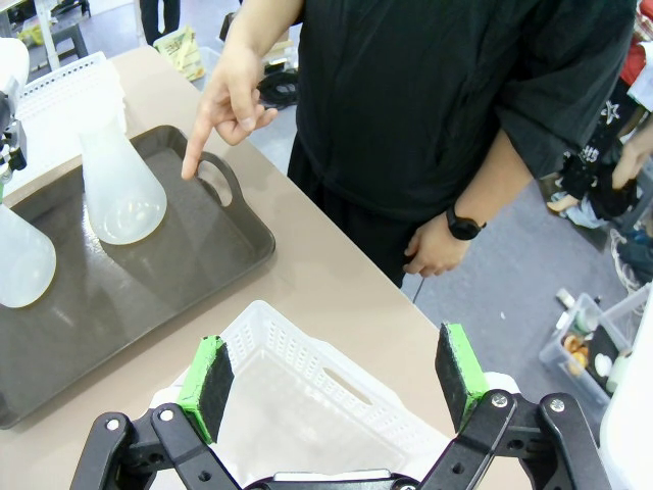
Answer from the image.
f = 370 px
(1) distance from the surface at (327,314) to the surface at (310,52) in m? Leave out the unit.
Solution: 0.356
(2) Pick the farther one: the surface at (310,52) or the surface at (575,284).
Solution: surface at (575,284)
(3) Work out how far the surface at (256,428) is from the camera's viewpoint. Answer in m. Leave out the unit.
Solution: 0.317
(4) Where along the depth axis is the surface at (395,377), counting from the camera in m? Leave out the unit.
Solution: 0.367
(5) Under 0.5 m from the camera, the surface at (327,314)?
Solution: yes
(6) Need to know the nearer one: the surface at (329,430) or the surface at (552,184).
Solution: surface at (329,430)
(7) What's the straight distance from the surface at (256,428) over to the surface at (395,377) in m? Leave out the unit.
Solution: 0.150
